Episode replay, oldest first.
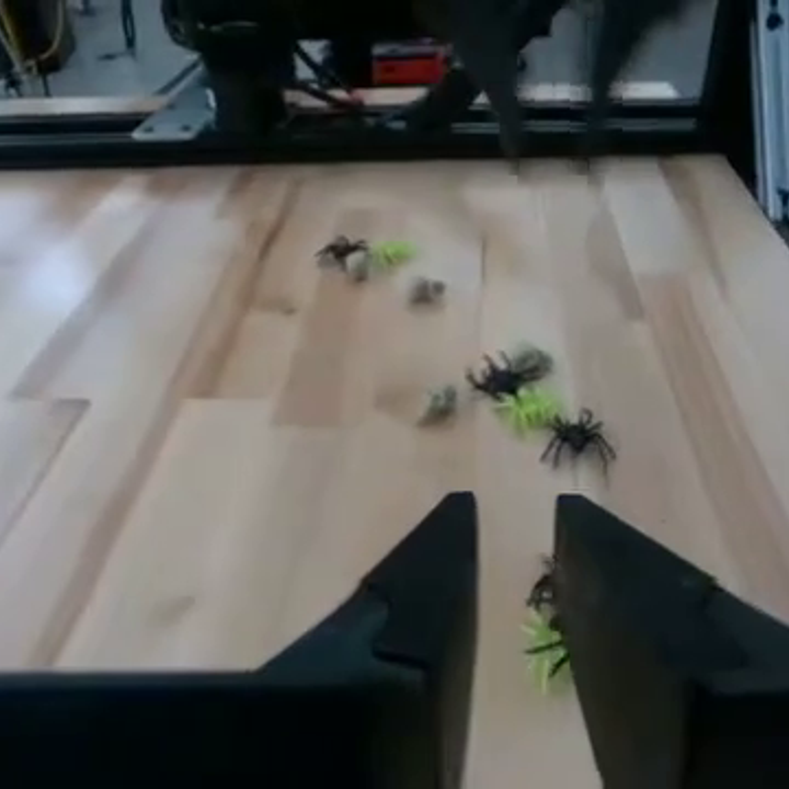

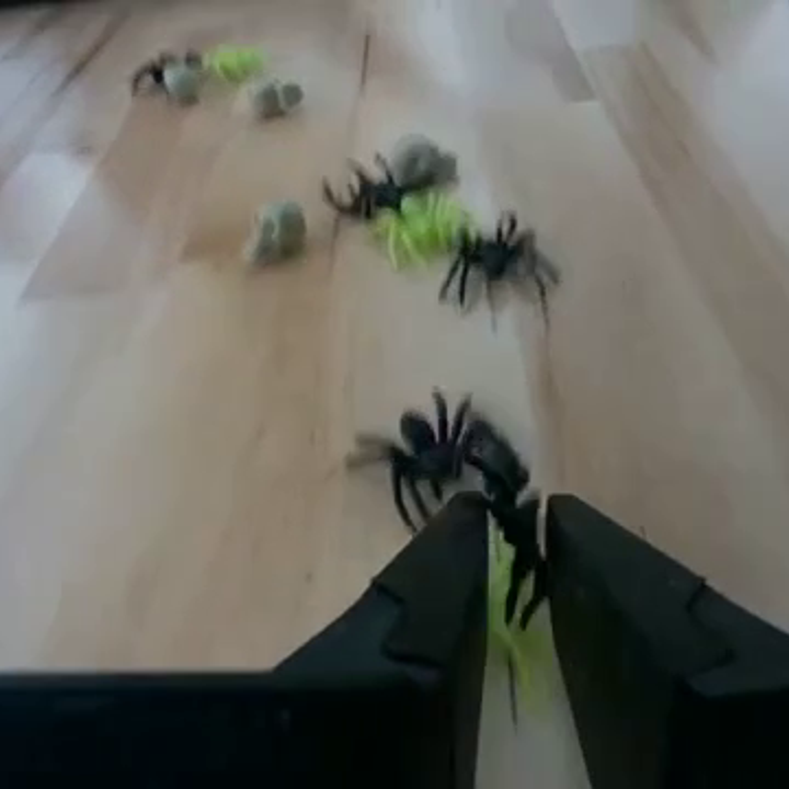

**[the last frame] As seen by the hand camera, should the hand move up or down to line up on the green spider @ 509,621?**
down

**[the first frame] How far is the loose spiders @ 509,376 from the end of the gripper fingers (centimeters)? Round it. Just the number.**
22

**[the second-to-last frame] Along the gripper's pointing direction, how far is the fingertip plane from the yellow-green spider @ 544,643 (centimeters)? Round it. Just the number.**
9

